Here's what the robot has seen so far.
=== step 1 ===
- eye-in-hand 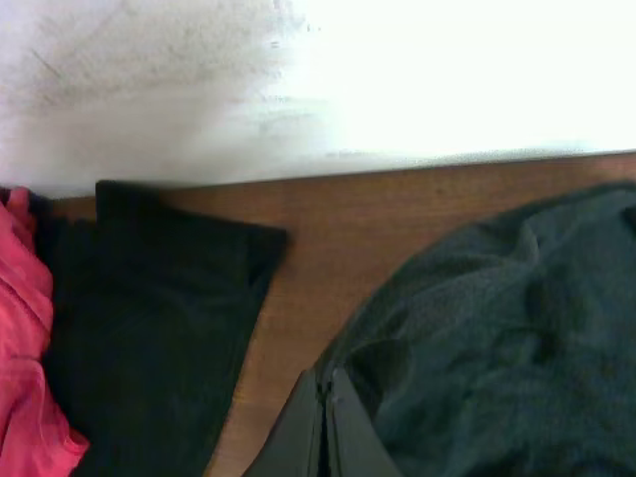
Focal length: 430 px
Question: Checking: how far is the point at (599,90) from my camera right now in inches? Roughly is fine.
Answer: The depth is 7 inches.

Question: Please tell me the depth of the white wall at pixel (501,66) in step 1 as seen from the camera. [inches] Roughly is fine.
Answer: Somewhere near 7 inches.

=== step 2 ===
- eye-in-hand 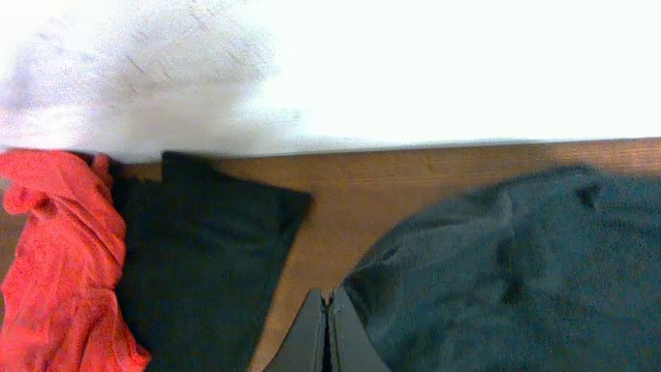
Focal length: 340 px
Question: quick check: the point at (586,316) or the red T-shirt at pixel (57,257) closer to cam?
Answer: The point at (586,316) is the nearer one.

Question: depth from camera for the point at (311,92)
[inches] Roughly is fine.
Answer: 8 inches from the camera.

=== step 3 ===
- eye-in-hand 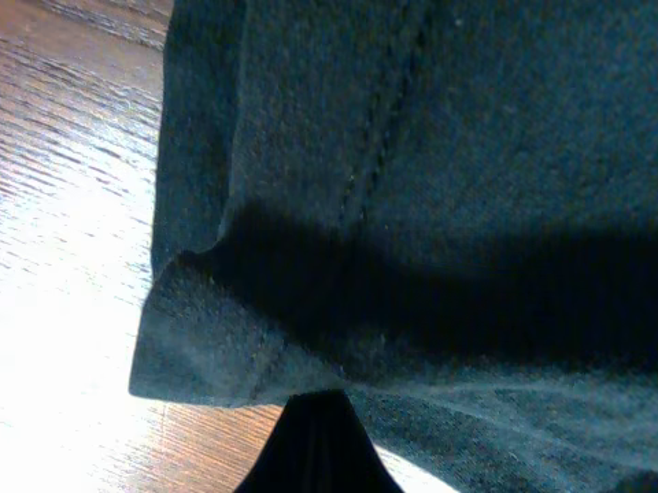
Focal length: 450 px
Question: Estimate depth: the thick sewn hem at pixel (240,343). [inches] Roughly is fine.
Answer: About 3 inches.

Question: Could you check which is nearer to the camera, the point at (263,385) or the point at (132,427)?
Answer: Should be the point at (263,385).

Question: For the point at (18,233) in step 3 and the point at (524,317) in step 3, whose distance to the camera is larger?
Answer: I think the point at (18,233) in step 3.

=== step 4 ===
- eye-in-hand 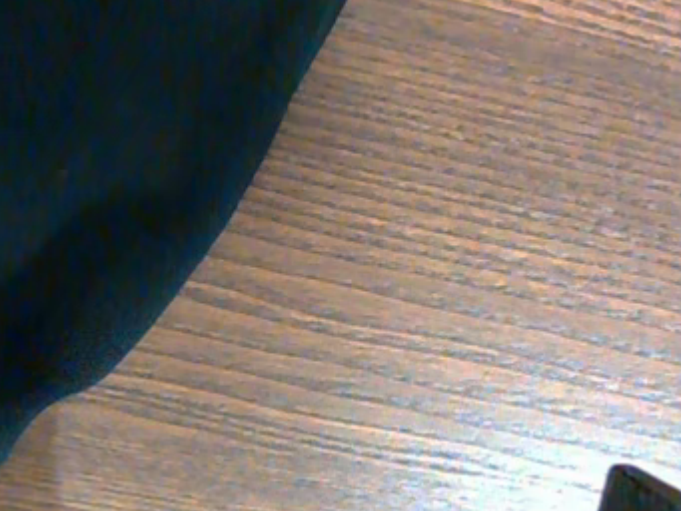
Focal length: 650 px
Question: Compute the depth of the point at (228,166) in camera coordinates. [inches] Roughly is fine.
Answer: Looks like 5 inches.

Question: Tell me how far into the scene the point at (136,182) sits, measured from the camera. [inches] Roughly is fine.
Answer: Roughly 5 inches from the viewpoint.

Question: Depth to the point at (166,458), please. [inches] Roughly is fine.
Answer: Somewhere near 6 inches.

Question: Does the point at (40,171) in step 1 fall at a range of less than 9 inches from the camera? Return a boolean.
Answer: False

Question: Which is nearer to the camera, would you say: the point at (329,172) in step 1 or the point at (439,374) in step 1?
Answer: The point at (439,374) in step 1 is closest.

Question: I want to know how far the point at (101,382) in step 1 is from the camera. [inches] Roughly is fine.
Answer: The depth is 12 inches.

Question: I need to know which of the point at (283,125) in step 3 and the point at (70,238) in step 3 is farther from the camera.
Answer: The point at (70,238) in step 3 is further.

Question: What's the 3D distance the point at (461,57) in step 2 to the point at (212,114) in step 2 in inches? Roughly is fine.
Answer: I get 7 inches.

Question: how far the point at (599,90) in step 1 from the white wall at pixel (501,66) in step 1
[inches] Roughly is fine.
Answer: My estimate is 2 inches.

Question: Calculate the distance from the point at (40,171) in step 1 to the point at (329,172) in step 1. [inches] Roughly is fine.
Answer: approx 9 inches

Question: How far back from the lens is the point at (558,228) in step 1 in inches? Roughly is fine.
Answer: 9 inches, roughly.

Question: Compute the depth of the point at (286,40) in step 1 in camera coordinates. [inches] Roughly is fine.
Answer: Depth: 7 inches.

